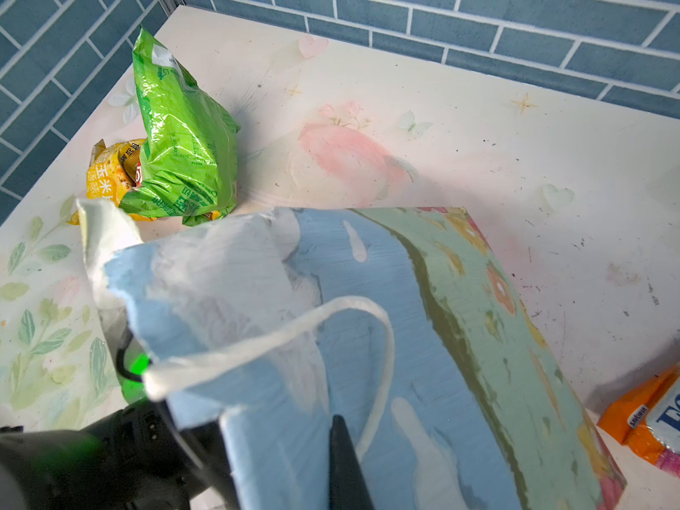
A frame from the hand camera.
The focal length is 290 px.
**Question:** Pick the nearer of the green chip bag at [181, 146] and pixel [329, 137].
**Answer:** green chip bag at [181, 146]

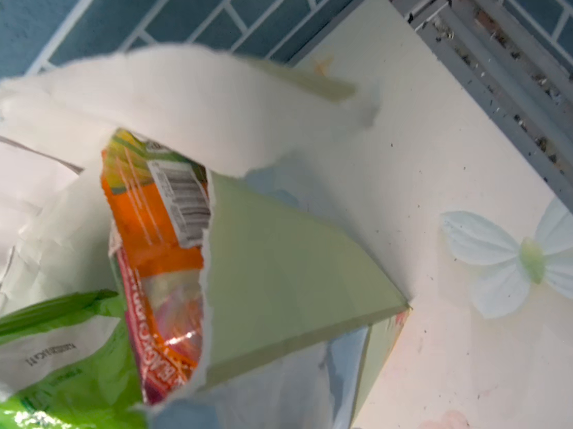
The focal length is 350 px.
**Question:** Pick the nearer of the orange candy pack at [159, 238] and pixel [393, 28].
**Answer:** orange candy pack at [159, 238]

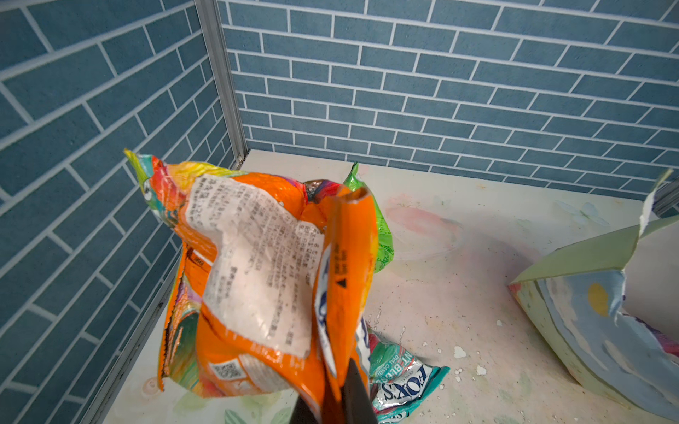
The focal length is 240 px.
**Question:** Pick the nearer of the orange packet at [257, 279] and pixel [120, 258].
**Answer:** orange packet at [257, 279]

